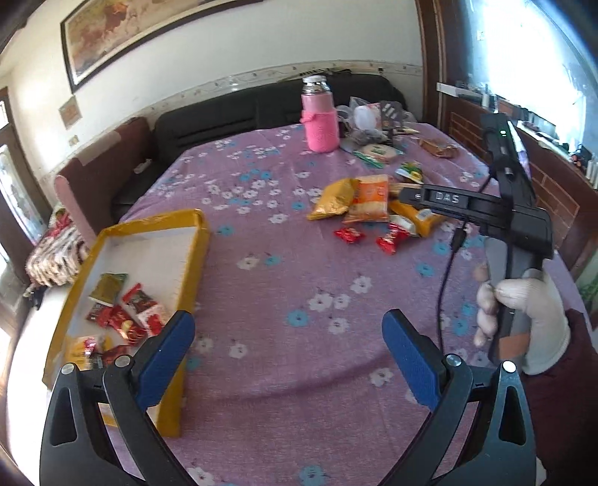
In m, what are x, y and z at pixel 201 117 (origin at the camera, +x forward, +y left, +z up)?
(1.355, 0.601, 0.892)

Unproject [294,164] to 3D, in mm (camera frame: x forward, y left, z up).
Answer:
(468, -15, 171)

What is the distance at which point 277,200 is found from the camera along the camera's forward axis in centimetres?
39.5

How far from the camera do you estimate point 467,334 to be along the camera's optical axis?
0.578ft

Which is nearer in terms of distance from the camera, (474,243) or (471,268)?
(471,268)

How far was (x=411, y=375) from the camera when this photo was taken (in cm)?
7.2

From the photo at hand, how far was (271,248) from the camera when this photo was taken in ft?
1.03

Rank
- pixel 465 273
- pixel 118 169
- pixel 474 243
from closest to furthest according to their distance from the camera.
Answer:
pixel 465 273, pixel 474 243, pixel 118 169

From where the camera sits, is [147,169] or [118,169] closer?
[118,169]

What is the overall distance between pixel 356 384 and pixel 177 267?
0.27 metres

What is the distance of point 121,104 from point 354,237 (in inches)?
87.51

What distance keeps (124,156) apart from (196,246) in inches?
60.15

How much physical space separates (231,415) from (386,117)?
613 mm

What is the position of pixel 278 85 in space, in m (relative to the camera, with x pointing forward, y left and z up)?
(1.290, 0.061, 1.077)

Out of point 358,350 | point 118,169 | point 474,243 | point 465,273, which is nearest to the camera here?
point 358,350

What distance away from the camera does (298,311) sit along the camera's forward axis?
9.49 inches

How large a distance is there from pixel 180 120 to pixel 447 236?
5.640ft

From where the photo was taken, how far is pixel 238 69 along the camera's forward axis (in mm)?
1315

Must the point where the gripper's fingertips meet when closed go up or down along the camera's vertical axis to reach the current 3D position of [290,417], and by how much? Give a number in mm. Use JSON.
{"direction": "down", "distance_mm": 114}

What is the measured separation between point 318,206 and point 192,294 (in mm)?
213

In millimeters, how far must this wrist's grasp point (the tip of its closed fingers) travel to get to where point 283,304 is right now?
123

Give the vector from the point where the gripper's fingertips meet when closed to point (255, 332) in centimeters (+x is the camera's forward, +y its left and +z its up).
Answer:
(9.8, 3.3, -5.7)

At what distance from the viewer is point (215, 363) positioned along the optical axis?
0.20m

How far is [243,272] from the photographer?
0.29 meters

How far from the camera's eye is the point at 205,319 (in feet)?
0.81

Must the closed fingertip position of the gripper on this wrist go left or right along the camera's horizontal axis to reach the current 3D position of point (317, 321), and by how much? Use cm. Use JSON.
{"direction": "right", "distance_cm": 3.1}
